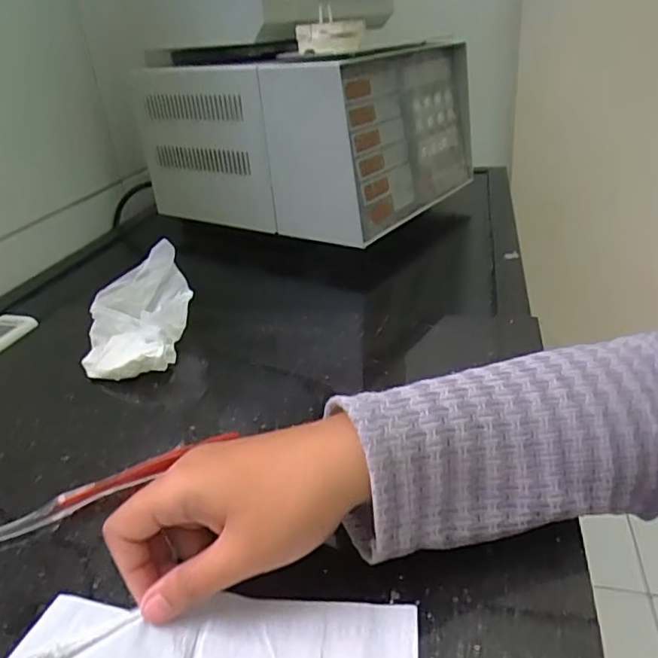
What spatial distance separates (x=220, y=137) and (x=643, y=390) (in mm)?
564

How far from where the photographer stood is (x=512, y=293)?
0.966 meters

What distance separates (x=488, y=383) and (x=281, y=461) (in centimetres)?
11.2

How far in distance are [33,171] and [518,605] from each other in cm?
89.1

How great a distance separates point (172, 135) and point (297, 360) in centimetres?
44.0

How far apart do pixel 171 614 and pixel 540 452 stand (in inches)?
7.30

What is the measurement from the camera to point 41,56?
2.538 feet

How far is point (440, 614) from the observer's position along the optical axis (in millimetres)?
257

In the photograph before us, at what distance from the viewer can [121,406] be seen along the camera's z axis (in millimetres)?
427

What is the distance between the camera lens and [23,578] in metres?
0.293

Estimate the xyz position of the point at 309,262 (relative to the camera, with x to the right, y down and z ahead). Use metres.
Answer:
(-0.025, -0.083, 0.707)

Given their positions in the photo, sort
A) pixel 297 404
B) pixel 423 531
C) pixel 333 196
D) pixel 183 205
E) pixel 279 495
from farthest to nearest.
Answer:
1. pixel 183 205
2. pixel 333 196
3. pixel 297 404
4. pixel 423 531
5. pixel 279 495

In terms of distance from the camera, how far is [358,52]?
1.988 feet

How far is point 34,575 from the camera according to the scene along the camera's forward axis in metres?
0.293

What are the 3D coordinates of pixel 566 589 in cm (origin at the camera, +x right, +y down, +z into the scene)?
(10.9, 11.9, 26.1)

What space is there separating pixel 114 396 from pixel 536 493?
319 mm

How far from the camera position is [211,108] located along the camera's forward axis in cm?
69.2

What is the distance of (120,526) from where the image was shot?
0.257m

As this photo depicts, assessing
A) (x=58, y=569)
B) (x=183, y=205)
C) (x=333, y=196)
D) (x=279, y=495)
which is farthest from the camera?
(x=183, y=205)

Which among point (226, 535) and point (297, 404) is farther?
point (297, 404)

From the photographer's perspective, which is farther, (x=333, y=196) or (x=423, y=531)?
(x=333, y=196)

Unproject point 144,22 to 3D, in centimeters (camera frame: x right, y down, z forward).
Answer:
(-22.8, -37.9, 70.5)
